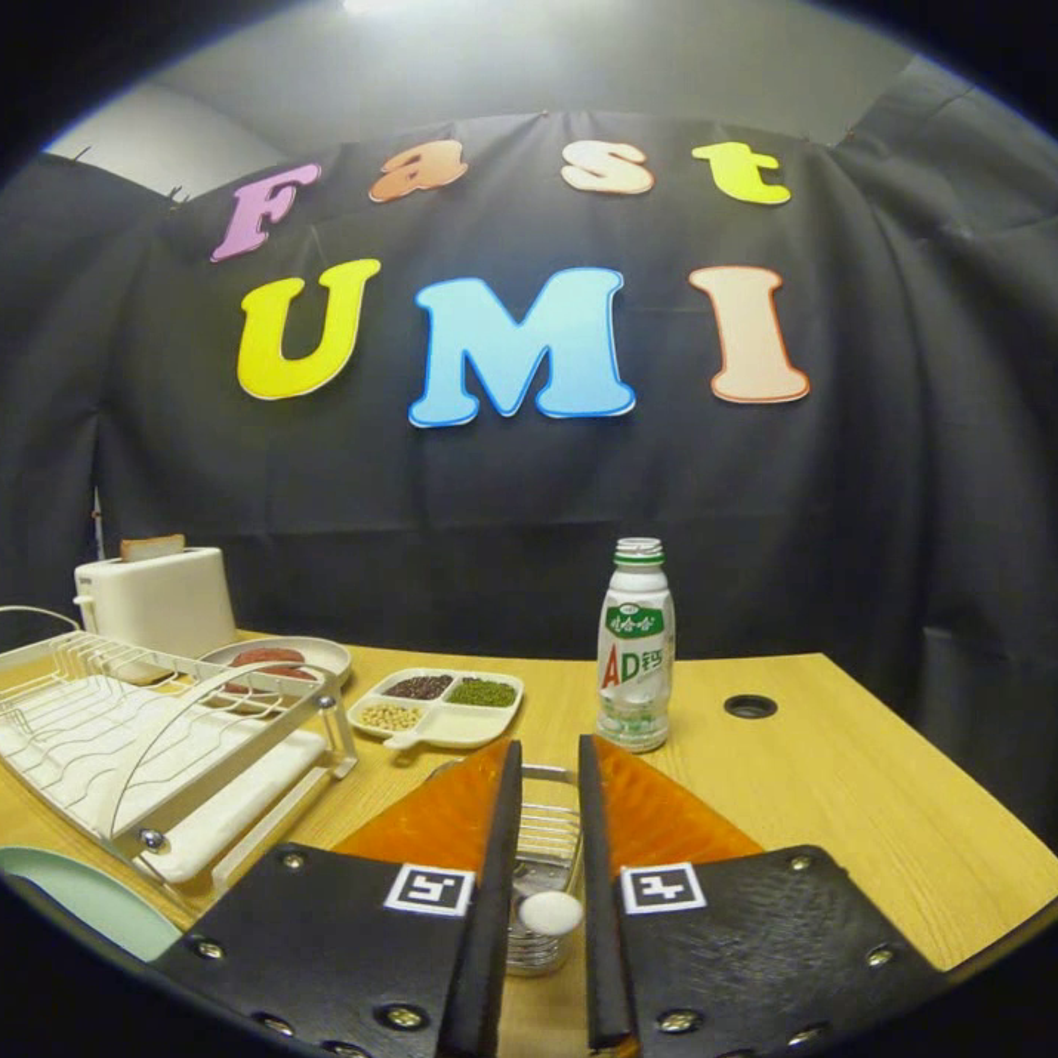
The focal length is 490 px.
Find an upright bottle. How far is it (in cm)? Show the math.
Pixel: (635, 644)
Edges: (598, 645), (675, 645)
Span in pixels = 675 − 598 = 77 px
Actual span ≈ 5.9 cm
Depth = focal length × actual span ÷ span in pixels = 490 × 5.9 ÷ 77 = 37.5 cm
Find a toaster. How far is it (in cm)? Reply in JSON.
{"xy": [154, 595], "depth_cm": 41.8}
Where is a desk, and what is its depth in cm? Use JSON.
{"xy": [845, 784], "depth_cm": 27.7}
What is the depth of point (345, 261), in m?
0.685
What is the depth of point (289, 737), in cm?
33.1
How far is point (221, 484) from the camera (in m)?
0.730
